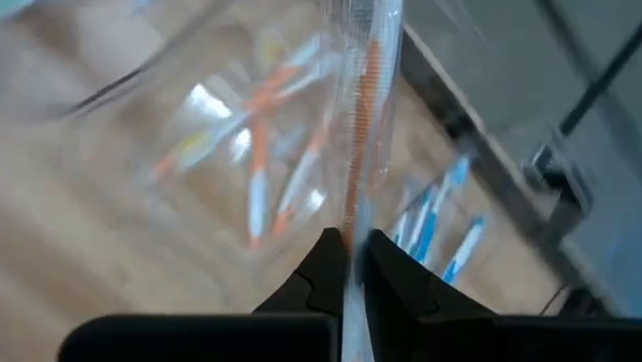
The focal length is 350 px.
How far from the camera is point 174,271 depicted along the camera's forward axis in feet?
0.929

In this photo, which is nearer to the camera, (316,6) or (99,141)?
(99,141)

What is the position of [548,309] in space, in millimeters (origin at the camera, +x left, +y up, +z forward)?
(-277, -158, 423)

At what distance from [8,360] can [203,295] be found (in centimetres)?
13.6

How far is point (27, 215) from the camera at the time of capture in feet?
0.820

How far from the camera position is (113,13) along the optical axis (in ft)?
0.882

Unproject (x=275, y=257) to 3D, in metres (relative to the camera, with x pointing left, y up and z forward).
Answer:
(0.041, -0.068, 0.310)

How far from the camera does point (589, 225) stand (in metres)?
0.447

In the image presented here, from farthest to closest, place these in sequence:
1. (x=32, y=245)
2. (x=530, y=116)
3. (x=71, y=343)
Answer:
(x=530, y=116) → (x=32, y=245) → (x=71, y=343)

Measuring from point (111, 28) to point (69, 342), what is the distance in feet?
0.988

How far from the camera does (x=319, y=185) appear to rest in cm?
32.3

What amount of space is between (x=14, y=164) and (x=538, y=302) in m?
0.535

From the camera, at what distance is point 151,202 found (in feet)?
0.911

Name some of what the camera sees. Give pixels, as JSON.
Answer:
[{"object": "orange toothbrush", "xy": [364, 107]}]

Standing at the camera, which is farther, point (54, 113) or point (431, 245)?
point (431, 245)

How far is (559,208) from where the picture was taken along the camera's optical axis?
41.5cm

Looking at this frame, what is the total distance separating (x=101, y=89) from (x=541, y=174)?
45.6 centimetres

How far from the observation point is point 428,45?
1.170 ft
